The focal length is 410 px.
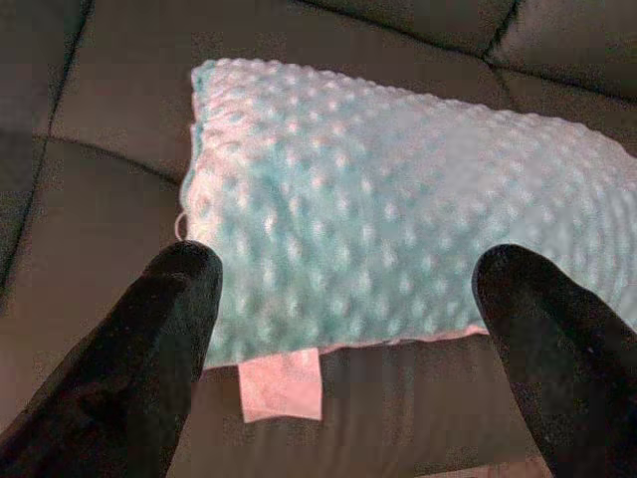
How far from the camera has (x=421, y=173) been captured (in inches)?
9.08

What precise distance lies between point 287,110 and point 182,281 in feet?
0.59

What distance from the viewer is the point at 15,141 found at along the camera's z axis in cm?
28.4

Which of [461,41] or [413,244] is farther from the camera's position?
[461,41]

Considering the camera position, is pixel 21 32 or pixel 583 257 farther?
pixel 21 32

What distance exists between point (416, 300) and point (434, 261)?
2.4cm

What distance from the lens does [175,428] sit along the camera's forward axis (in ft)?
0.24

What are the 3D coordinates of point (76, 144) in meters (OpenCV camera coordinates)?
(-0.187, -0.072, 0.303)

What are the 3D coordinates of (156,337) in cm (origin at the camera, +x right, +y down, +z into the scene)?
(-2.6, 1.6, 6.4)

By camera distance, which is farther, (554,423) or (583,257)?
(583,257)

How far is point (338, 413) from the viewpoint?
0.879 ft

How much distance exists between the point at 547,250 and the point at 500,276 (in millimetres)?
169

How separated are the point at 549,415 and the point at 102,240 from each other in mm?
278

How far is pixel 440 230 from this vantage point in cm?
21.6

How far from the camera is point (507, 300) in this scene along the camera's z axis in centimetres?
8.8

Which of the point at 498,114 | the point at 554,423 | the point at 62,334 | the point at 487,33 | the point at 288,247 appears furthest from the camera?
the point at 487,33

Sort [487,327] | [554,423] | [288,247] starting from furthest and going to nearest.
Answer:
[288,247]
[487,327]
[554,423]

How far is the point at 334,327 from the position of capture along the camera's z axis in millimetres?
214

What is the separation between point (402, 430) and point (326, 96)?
9.23 inches

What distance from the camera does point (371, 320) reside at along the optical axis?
218 millimetres

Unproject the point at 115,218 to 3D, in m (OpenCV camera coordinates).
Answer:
(-0.147, -0.015, 0.286)

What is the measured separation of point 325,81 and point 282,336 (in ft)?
0.55

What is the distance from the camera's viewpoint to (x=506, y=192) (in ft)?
0.78
